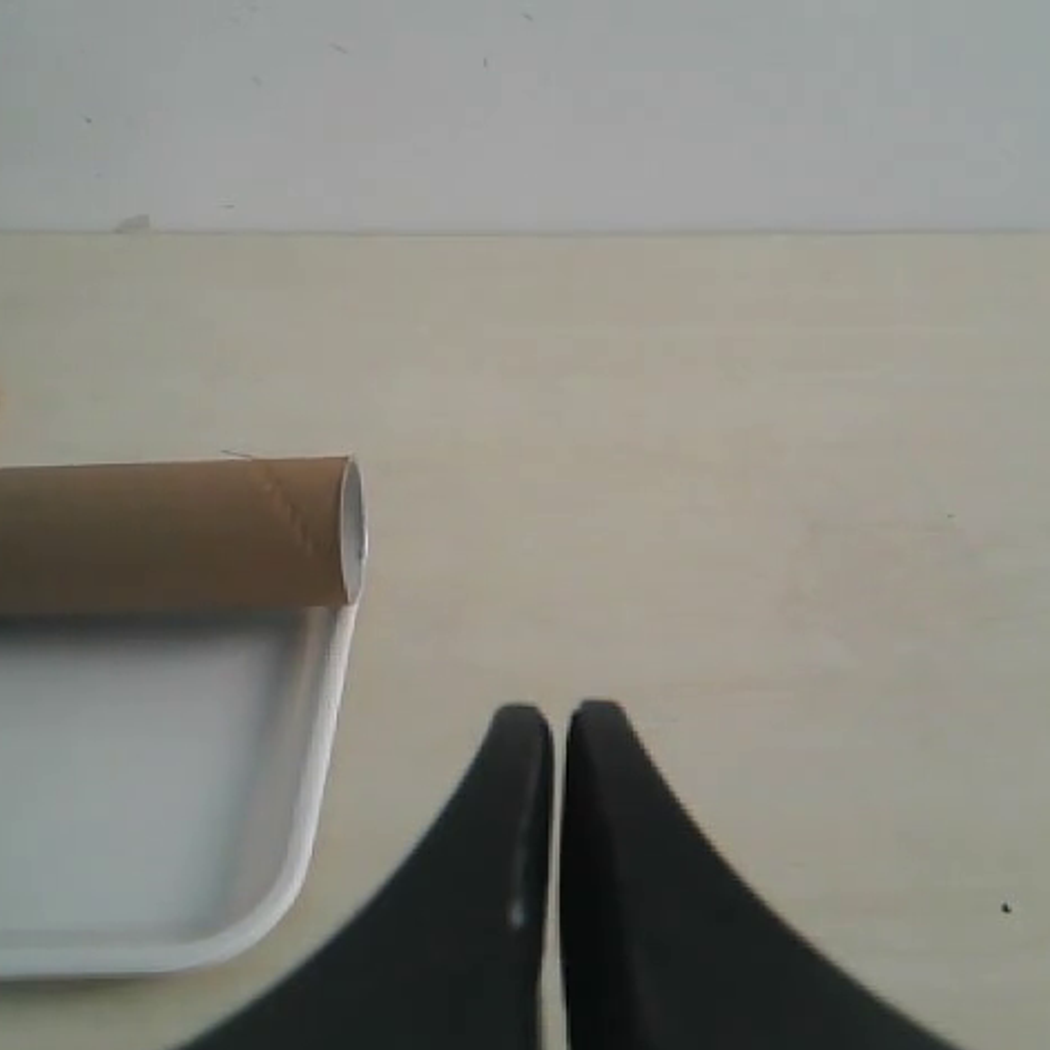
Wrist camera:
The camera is 27 centimetres above the table.
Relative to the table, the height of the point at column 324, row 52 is 11 centimetres.
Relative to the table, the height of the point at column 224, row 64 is 10 centimetres.
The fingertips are 17 centimetres off the table.
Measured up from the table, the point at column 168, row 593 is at 3 centimetres.
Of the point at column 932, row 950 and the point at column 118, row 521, the point at column 118, row 521 is higher.
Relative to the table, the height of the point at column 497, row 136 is 6 centimetres.
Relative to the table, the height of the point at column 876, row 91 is 9 centimetres.
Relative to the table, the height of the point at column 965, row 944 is 0 centimetres.
